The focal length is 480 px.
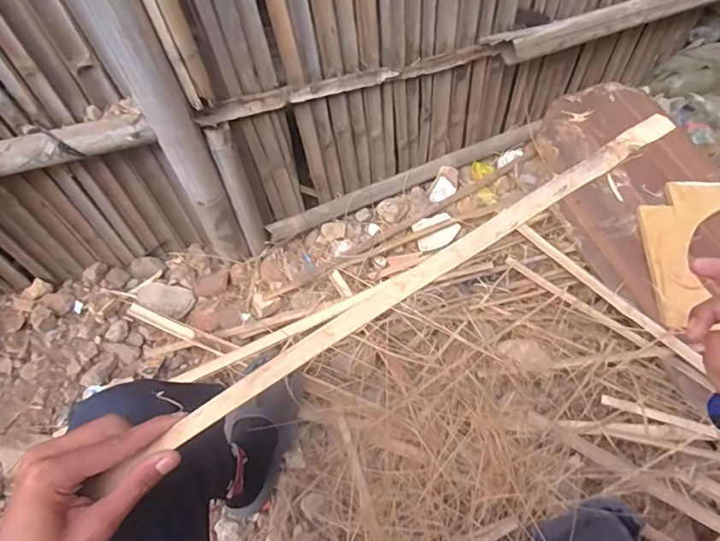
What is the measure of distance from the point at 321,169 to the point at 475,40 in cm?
43.0

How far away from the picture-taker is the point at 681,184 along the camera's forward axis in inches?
44.36

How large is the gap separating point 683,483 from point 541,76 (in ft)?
3.08

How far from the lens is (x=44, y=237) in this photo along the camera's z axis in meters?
1.00

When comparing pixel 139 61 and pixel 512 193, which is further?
pixel 512 193

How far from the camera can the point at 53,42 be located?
2.454 ft

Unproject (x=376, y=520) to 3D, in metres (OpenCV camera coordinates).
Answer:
(0.029, 0.437, 0.847)

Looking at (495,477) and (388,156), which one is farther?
(388,156)

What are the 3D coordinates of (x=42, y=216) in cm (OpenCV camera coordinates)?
(-63.1, -10.8, 96.2)

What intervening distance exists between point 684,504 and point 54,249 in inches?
49.94

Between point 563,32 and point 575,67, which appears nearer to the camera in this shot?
point 563,32

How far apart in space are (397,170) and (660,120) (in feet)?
2.90

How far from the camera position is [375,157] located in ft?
3.82

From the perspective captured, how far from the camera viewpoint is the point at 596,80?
1334mm

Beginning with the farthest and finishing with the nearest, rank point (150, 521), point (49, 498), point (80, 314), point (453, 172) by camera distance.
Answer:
point (453, 172) > point (80, 314) > point (150, 521) > point (49, 498)

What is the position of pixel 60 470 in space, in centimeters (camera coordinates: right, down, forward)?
(-20.2, 13.5, 32.7)

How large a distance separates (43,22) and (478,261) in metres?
0.90

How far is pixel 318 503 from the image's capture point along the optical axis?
88.2cm

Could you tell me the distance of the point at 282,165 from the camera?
1055mm

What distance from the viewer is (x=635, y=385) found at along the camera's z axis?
90.9 cm

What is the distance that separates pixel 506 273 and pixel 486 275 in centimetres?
4.6

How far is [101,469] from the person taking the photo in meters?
0.34

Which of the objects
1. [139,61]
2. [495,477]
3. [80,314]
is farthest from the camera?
[80,314]
